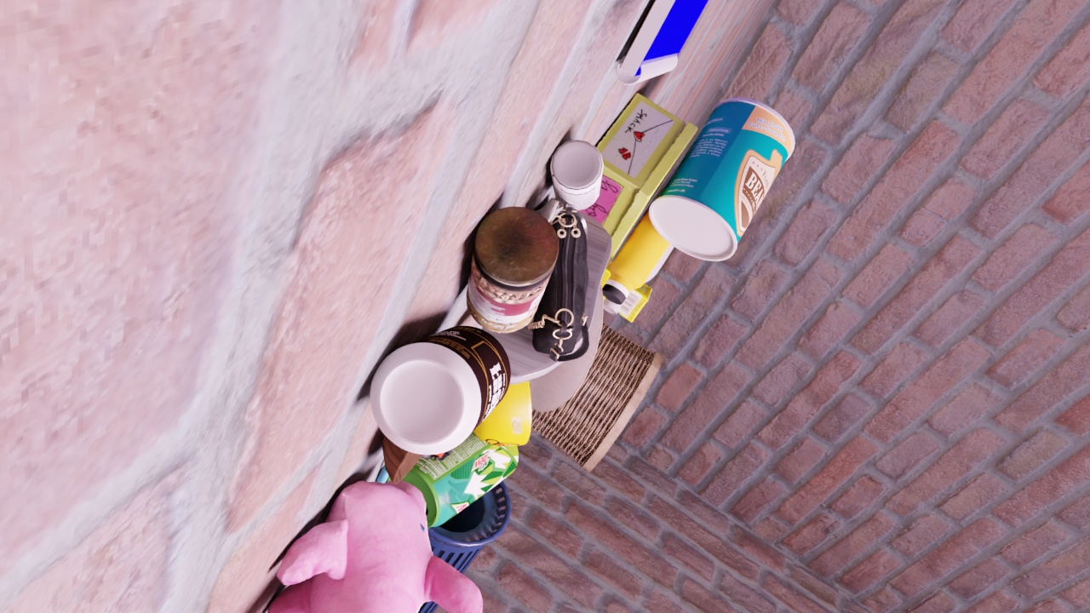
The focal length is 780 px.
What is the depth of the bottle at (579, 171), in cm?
65.3
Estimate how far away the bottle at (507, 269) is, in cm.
55.5
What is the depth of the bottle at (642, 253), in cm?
88.2
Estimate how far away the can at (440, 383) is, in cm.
54.2
